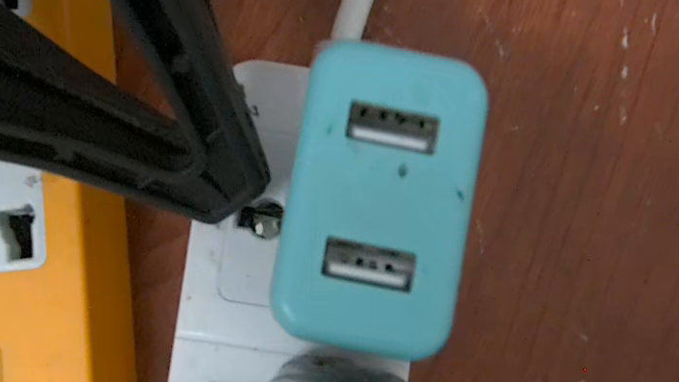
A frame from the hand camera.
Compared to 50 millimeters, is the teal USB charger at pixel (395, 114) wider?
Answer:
no
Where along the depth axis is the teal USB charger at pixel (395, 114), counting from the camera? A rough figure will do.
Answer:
0.09 meters
